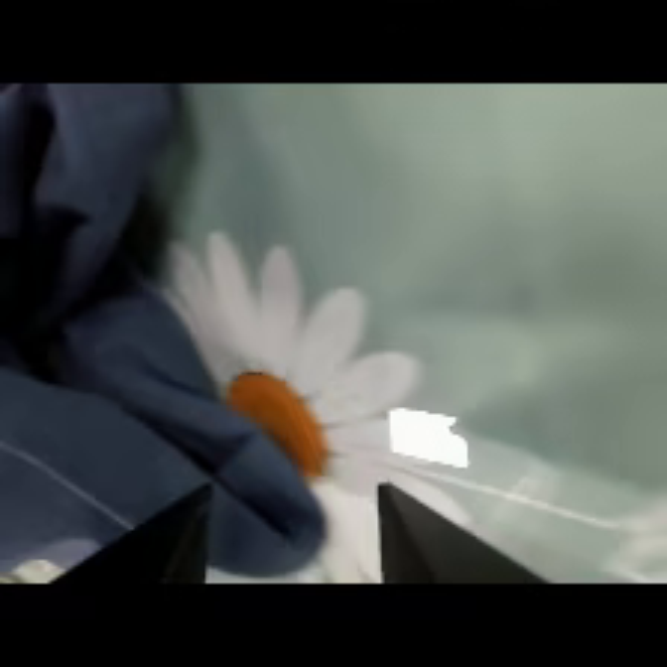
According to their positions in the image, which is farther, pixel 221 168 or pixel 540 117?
pixel 221 168

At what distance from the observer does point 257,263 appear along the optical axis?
0.627ft

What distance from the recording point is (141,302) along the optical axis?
0.770 ft

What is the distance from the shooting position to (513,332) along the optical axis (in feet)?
0.484

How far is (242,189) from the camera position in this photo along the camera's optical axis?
183 millimetres

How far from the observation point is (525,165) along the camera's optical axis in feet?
0.427

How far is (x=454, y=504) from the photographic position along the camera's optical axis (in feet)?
0.593

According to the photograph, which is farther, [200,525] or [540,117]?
[200,525]

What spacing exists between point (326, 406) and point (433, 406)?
0.037 meters

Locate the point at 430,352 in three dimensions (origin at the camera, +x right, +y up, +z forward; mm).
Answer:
(34, 4, 164)

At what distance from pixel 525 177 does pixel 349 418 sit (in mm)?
85

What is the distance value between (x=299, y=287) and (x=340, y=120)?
0.153ft

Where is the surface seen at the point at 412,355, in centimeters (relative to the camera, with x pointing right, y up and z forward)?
(3.0, 0.4, 16.9)

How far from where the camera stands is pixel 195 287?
0.215 meters

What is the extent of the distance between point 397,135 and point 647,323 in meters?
0.063

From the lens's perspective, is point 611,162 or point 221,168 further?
point 221,168

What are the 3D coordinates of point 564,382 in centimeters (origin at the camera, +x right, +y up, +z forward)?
(5.8, -0.3, 14.5)

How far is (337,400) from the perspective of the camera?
193mm

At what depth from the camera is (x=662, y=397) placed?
0.434 ft

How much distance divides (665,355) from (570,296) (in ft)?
0.067

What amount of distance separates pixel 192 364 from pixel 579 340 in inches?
5.15
